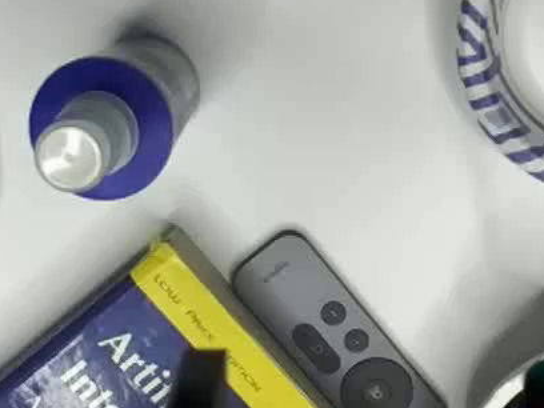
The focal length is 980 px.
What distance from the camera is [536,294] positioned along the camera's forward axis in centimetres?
50.7

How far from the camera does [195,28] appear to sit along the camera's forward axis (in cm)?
47.8

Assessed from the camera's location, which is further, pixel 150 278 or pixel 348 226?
pixel 348 226

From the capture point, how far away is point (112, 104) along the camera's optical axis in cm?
33.2

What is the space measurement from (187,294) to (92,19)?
0.139 m

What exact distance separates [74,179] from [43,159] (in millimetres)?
10

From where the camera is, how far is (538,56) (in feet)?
1.570

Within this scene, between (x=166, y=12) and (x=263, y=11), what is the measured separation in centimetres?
4.6

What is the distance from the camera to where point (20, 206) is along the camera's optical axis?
0.497m

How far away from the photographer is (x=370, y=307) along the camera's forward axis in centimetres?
50.9

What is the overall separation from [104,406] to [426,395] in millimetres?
168

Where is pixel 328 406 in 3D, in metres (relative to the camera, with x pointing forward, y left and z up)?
(0.502, -0.030, -0.105)

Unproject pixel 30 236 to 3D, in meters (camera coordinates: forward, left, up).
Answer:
(0.501, 0.122, -0.017)

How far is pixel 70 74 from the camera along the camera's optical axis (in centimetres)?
34.2

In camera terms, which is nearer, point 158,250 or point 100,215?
point 158,250

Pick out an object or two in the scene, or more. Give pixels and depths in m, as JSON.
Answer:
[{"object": "remote", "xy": [344, 344], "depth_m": 0.504}]

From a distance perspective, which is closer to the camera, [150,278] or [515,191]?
[150,278]

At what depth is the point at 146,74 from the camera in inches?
14.08
